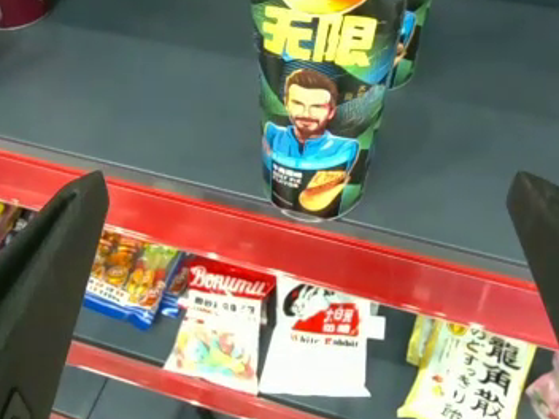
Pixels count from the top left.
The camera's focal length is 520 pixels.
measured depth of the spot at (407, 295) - 33 centimetres
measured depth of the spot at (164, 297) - 74 centimetres
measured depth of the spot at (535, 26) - 47 centimetres
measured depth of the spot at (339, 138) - 27 centimetres
